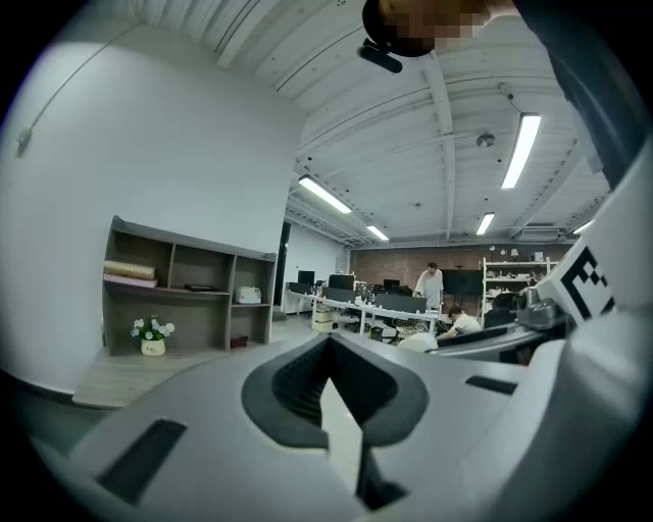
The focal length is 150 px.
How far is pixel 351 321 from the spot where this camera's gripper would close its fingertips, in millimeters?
4307

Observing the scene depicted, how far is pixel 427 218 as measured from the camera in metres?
3.384

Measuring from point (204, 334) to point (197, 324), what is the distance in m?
0.073

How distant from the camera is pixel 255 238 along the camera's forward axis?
93.7cm

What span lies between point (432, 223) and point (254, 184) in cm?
426.4

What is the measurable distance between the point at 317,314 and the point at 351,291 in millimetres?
1084

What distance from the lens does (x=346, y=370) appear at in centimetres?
8.4

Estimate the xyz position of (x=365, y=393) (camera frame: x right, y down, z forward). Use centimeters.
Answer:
(2.1, 7.2, 6.7)

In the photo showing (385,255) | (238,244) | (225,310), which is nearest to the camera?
(225,310)

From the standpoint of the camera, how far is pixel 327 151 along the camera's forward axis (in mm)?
1845

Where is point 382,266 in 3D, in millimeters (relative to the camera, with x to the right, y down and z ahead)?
(1964, 197, 5282)

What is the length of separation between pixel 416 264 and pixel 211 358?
213.09 inches

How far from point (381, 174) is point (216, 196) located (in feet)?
7.656

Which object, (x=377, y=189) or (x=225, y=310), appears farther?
(x=377, y=189)

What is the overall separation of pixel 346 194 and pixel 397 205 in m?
1.151

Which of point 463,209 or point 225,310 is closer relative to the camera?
point 225,310

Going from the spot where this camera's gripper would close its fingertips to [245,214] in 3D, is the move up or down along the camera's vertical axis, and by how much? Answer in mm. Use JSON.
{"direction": "up", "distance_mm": 345}

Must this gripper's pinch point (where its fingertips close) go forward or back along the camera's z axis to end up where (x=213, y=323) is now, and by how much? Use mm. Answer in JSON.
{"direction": "forward", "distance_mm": 613}

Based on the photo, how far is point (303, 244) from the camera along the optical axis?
15.117 feet

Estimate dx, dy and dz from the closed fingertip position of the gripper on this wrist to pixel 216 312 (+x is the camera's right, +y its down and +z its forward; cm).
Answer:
(-63.1, 23.9, 63.2)

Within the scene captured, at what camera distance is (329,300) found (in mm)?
3017

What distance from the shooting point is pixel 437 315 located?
6.180ft

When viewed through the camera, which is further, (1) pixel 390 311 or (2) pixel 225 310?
(1) pixel 390 311

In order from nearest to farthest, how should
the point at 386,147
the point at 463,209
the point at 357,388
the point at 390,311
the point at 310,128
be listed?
1. the point at 357,388
2. the point at 310,128
3. the point at 386,147
4. the point at 390,311
5. the point at 463,209

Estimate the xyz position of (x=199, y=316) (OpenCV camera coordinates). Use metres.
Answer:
(-0.687, 0.301, 0.666)

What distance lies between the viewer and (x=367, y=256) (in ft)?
18.538

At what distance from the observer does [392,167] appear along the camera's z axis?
6.567 ft
